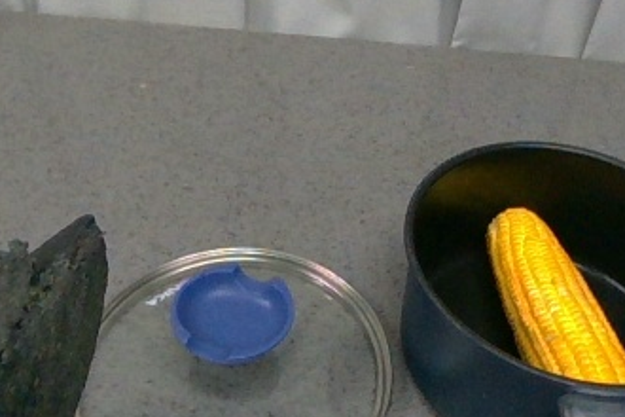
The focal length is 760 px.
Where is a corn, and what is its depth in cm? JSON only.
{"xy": [555, 313], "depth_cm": 37.4}
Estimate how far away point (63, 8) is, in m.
0.735
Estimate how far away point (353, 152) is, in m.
0.578
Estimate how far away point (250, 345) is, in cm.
36.5
